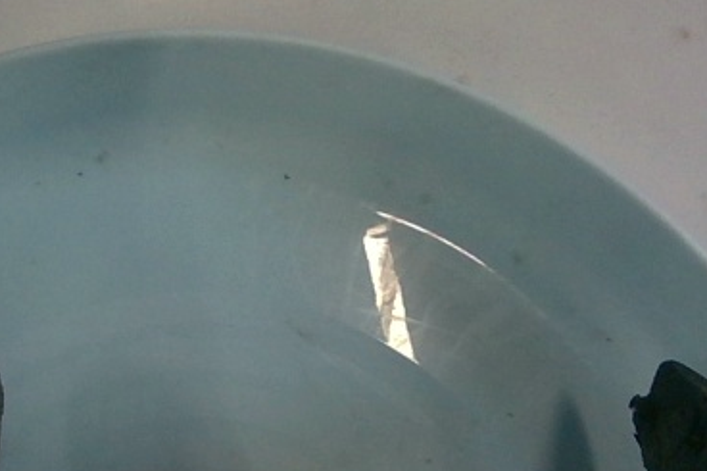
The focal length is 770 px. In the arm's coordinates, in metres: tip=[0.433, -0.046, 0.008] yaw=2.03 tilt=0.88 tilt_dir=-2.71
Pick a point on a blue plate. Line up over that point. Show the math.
Blue plate: pixel (200, 223)
Spot straight below the gripper: (306, 389)
Gap right in the image ~ -0.017 m
Gap up in the image ~ 0.025 m
Image right, in the arm's axes = (cos(yaw), sin(yaw)) = (cos(2.03), sin(2.03)) = (-0.443, 0.896)
Image up, in the arm's axes = (-sin(yaw), cos(yaw)) = (-0.896, -0.443)
Move = gap right * image right + gap up * image up = -0.017 * (-0.443, 0.896) + 0.025 * (-0.896, -0.443) = (-0.015, -0.026) m
New position = tip + move = (0.433, -0.046) + (-0.015, -0.026) = (0.418, -0.072) m
Distance to move = sqrt((-0.015)**2 + (-0.026)**2) = 0.030 m
Already lined up (within 0.02 m)? 0.030 >= 0.02, so no
